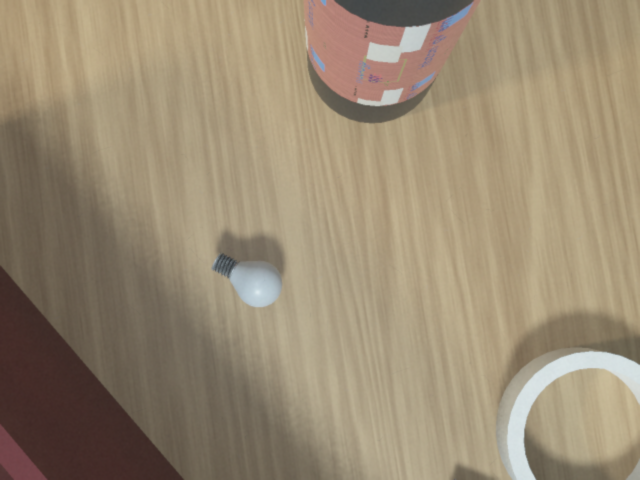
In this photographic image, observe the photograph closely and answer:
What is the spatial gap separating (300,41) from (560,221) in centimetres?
18.4

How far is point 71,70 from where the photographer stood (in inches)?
15.69

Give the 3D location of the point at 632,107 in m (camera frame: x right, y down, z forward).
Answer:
(0.182, -0.077, 0.397)

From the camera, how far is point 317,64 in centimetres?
34.3

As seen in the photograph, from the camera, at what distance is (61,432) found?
0.999ft

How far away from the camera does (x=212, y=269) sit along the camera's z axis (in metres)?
0.376

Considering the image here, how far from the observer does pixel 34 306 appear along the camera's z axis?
1.274 feet

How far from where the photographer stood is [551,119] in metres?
0.397

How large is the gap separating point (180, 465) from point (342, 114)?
22.0 cm

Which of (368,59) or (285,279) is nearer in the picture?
(368,59)

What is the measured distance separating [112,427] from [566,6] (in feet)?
1.142

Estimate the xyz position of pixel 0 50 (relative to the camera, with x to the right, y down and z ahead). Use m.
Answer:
(-0.187, -0.111, 0.399)

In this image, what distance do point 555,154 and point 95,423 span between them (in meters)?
0.291

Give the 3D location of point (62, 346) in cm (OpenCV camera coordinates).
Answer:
(-14.3, 5.9, 37.9)

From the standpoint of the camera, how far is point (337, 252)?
15.43 inches

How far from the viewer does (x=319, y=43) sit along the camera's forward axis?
0.308 m

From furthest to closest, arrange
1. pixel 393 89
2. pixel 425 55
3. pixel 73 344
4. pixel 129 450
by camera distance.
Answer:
1. pixel 73 344
2. pixel 129 450
3. pixel 393 89
4. pixel 425 55

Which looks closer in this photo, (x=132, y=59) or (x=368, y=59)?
(x=368, y=59)

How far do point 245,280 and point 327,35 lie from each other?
0.141 m

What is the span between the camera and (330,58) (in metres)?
0.312

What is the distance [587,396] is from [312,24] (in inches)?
10.07

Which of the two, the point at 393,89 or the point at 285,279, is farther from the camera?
the point at 285,279

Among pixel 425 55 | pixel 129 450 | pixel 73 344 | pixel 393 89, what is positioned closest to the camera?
pixel 425 55
